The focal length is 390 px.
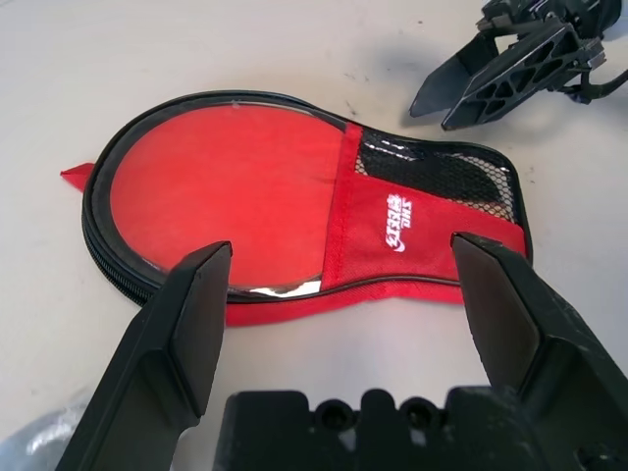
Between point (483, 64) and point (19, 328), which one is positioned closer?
point (19, 328)

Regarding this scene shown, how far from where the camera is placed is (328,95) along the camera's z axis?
0.326 meters

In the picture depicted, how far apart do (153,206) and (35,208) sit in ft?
0.238

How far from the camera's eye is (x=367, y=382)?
201 mm

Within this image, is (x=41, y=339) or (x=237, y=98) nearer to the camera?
(x=41, y=339)

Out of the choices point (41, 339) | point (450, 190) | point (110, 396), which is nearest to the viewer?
point (110, 396)

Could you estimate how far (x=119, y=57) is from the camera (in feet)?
1.049

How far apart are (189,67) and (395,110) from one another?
0.176 meters

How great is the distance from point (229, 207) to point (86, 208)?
81 millimetres

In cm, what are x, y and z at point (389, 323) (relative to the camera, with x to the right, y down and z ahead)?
(4.3, 4.8, 21.9)

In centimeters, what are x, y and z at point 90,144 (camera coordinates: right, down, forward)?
(-15.4, -6.4, 26.6)

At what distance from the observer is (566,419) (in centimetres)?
7.3

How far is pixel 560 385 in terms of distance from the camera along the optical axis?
0.246ft

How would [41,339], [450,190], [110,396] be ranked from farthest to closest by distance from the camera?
[450,190] > [41,339] > [110,396]

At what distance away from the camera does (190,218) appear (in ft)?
0.755

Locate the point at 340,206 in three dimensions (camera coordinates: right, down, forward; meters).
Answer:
(0.017, -0.020, 0.246)

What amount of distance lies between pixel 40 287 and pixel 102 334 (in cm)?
4.5

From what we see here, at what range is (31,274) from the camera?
210mm

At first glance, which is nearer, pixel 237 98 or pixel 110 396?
pixel 110 396

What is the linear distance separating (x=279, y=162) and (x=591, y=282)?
0.716ft

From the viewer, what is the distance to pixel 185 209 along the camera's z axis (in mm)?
233

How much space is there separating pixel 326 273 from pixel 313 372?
0.179 feet

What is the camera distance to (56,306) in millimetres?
202
